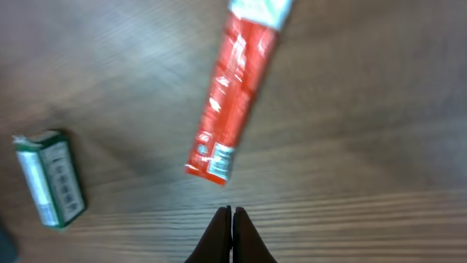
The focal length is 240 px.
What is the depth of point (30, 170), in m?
0.213
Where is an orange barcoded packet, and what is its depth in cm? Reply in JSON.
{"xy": [257, 15], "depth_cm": 13.9}
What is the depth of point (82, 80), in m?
0.199
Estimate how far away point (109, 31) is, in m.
0.174
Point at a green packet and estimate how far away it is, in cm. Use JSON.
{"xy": [42, 150], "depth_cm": 20.8}
